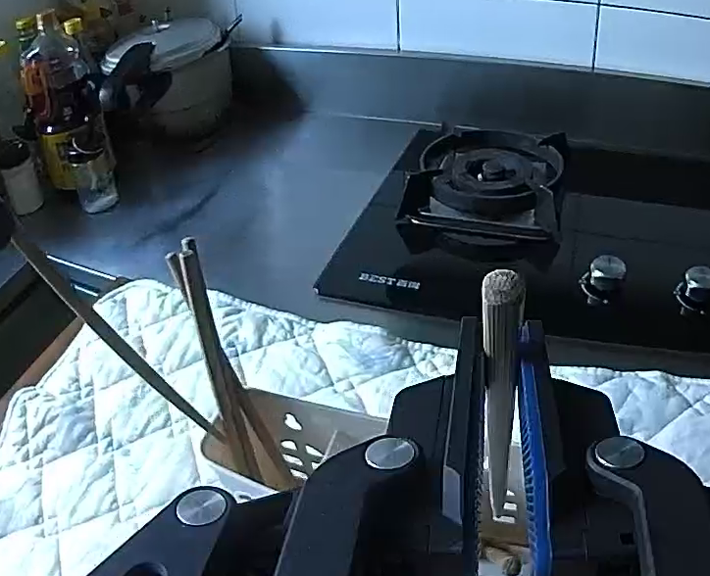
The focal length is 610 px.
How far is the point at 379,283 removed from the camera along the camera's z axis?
0.691m

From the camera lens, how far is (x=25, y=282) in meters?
0.804

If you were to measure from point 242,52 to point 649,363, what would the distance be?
2.904ft

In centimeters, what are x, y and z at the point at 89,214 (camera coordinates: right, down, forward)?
(-41.9, -9.7, 87.8)

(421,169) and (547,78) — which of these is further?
(547,78)

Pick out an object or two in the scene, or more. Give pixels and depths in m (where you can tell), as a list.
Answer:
- holder (299,437): 0.380 m
- pot (181,79): 0.943 m
- chopstick (103,324)
- white quilted cloth (83,481): 0.490 m
- black gas hob (623,256): 0.679 m

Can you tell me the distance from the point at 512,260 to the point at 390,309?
0.163 m

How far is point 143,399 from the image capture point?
560 mm

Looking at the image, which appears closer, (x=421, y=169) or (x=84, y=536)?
(x=84, y=536)

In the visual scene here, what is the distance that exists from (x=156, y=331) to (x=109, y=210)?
33.8 cm

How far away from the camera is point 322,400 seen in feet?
1.789

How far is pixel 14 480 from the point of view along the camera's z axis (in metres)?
0.490

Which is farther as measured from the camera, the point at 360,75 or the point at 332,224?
the point at 360,75

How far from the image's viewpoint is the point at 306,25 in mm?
1013

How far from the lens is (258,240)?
78.7cm

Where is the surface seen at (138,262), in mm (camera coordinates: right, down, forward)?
(-290, -25, 773)

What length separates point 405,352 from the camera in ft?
1.891

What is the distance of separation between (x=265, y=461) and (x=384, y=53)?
77.3 cm
